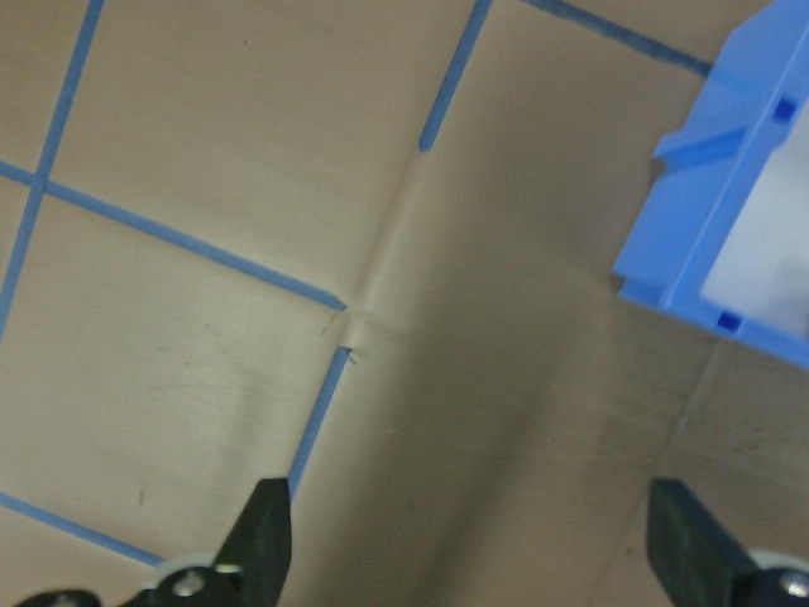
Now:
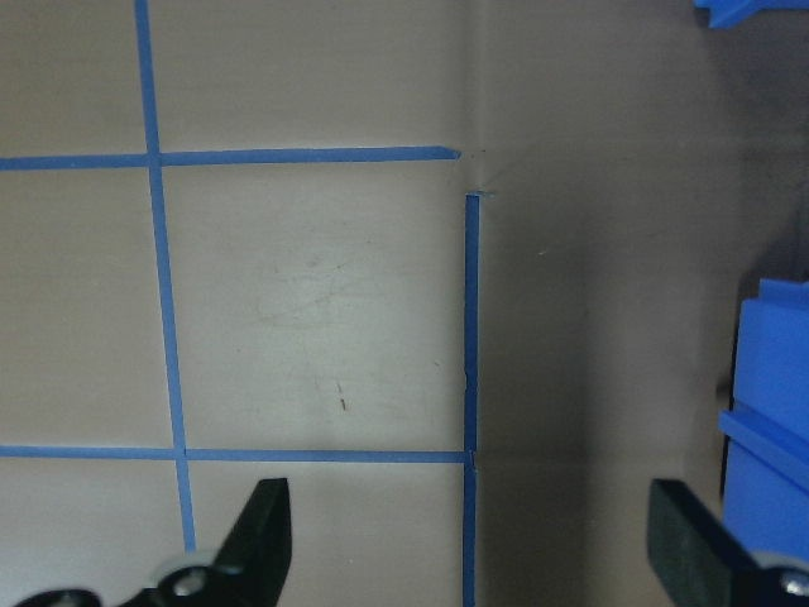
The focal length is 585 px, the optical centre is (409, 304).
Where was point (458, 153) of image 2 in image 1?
[344, 306]
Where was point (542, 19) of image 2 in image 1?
[471, 217]
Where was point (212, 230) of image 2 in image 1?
[72, 276]
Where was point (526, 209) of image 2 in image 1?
[389, 384]
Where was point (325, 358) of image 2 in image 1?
[138, 445]
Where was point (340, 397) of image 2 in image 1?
[139, 488]
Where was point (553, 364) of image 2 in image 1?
[359, 539]
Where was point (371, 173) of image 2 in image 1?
[252, 288]
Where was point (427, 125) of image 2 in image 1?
[325, 267]
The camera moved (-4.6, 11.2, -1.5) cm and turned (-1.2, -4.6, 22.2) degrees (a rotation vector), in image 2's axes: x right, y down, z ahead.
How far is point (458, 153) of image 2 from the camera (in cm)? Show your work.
Same point in image 1: (344, 306)
Lens distortion: small
With the camera's turn undone = (344, 306) rotated by (1.2, 4.6, -22.2) degrees = (393, 309)
Disparity in y = 309 − 153 = 156 px
Pixels from centre = 309 − 304 = 5 px
Depth = (focal length × move down − pixels from centre × move ahead) ÷ disparity = (585 × 11.2 − 5 × (-1.5)) ÷ 156 = (6552 − (-7.5)) ÷ 156 = 6559.5 ÷ 156 = 42.0 cm
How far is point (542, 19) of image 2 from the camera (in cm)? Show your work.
Same point in image 1: (471, 217)
Lens distortion: small
With the camera's turn undone = (471, 217) rotated by (1.2, 4.6, -22.2) degrees = (478, 178)
Disparity in y = 178 − 19 = 159 px
Pixels from centre = 178 − 304 = -126 px
Depth = (focal length × move down − pixels from centre × move ahead) ÷ disparity = (585 × 11.2 − (-126) × (-1.5)) ÷ 159 = (6552 − 189) ÷ 159 = 6363 ÷ 159 = 40.0 cm
